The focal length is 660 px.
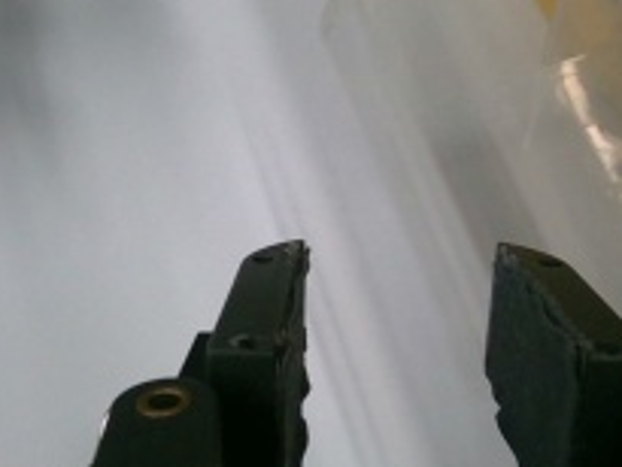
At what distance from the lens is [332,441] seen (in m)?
0.240

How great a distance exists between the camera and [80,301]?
275mm

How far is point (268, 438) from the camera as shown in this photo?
0.248ft

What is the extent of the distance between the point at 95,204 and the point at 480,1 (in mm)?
178

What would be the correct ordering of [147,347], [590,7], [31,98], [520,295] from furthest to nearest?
[31,98] → [147,347] → [590,7] → [520,295]

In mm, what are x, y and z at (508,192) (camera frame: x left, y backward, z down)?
(-79, -261, -16)

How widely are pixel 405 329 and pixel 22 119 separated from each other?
7.89 inches

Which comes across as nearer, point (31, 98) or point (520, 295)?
point (520, 295)

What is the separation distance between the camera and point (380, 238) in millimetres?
263

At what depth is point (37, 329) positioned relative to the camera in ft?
0.898

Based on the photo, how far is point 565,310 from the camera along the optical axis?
8.1cm

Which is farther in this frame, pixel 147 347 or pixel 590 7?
pixel 147 347

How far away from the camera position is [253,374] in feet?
0.245

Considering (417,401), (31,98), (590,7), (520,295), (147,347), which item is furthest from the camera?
(31,98)

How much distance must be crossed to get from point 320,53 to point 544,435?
0.241 meters

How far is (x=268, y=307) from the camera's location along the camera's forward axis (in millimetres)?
84

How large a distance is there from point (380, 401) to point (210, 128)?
13.8cm

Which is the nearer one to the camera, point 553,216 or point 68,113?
point 553,216

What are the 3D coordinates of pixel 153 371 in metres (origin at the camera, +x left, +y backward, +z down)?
(0.062, -0.260, 0.054)

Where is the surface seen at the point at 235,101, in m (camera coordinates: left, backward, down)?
(0.033, -0.295, -0.058)

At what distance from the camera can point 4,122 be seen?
12.26 inches

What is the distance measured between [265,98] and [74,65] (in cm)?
9.7

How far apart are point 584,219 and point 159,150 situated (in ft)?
0.591
